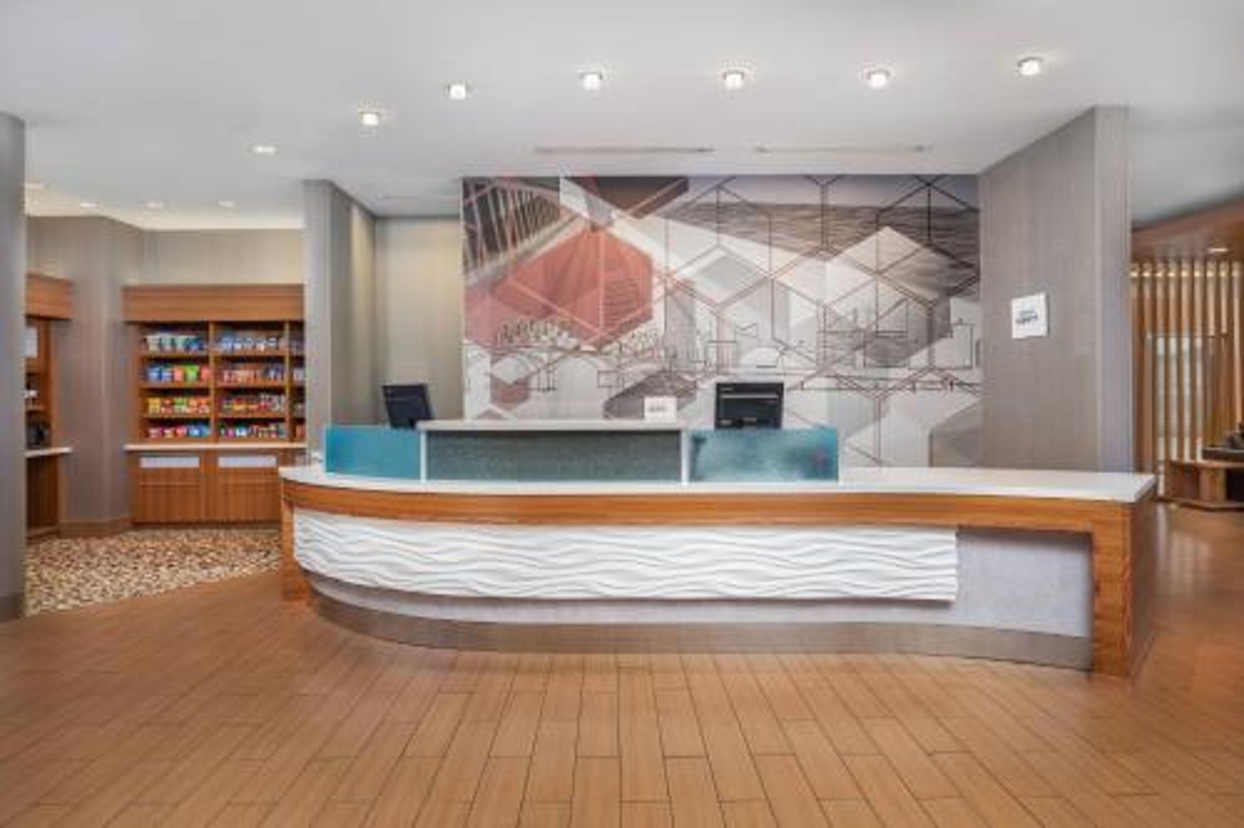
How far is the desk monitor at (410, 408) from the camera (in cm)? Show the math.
Edges: (384, 406), (431, 406)
Actual size ~ 28.6 cm
Size in pixels = 431 - 384 = 47 px
Focal length ~ 880 px
Distance from the camera = focal length * actual size / size in pixels = 880 * 28.6 / 47 = 535.5 cm
